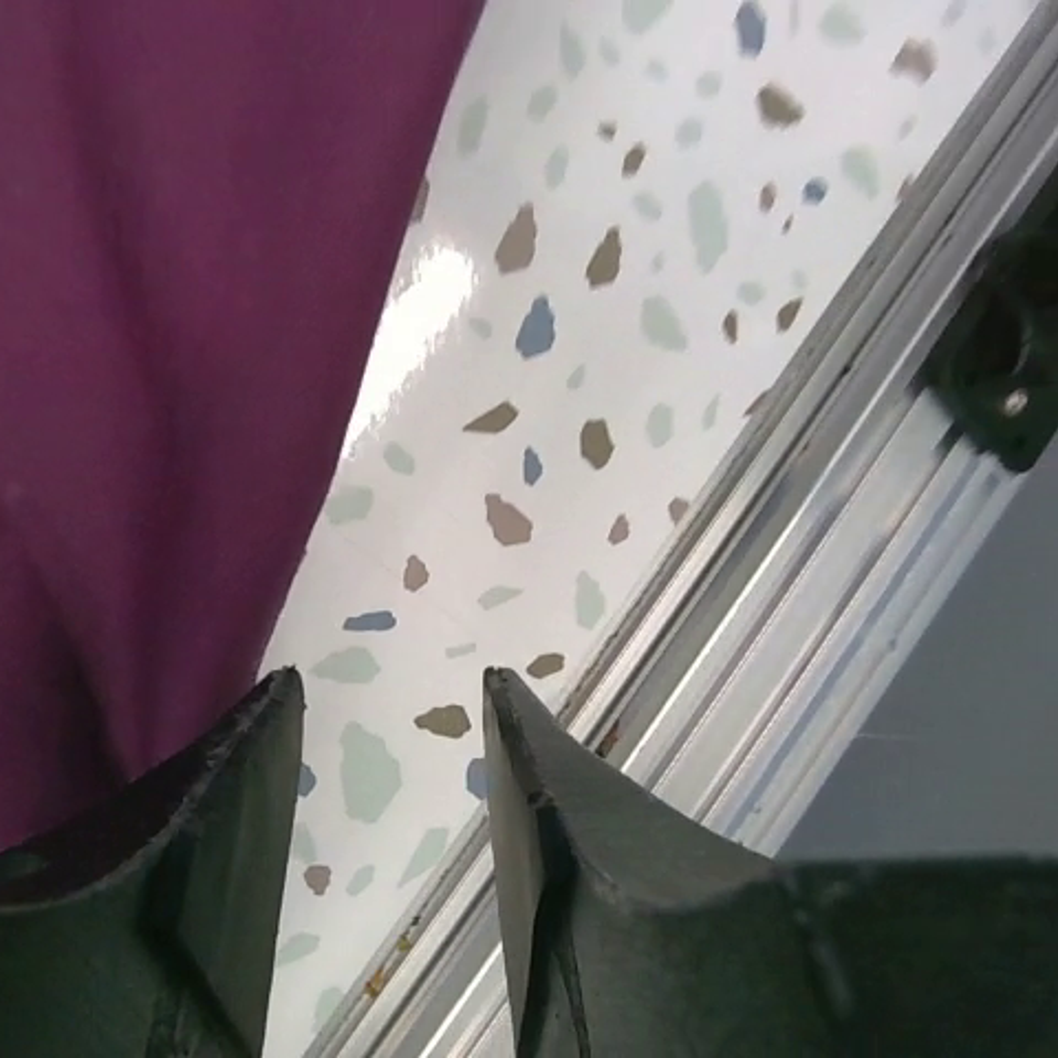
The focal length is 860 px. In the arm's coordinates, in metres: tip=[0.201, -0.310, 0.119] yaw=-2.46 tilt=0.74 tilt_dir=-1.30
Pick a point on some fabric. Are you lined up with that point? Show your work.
Fabric: pixel (58, 252)
Going straight down, the gripper lands at: (279, 557)
Error right in the image ≈ -0.052 m
Error up in the image ≈ 0.074 m
Image right, in the arm's axes = (cos(yaw), sin(yaw)) = (cos(-2.46), sin(-2.46)) = (-0.777, -0.630)
Image up, in the arm's axes = (-sin(yaw), cos(yaw)) = (0.630, -0.777)
Move = error right * image right + error up * image up = -0.052 * (-0.777, -0.630) + 0.074 * (0.630, -0.777) = (0.087, -0.025) m
Target = tip + move = (0.201, -0.310) + (0.087, -0.025) = (0.288, -0.335) m
Distance to move = sqrt(0.087^2 + (-0.025)^2) = 0.091 m
Lined up (within 0.02 m)? 0.091 >= 0.02, so no
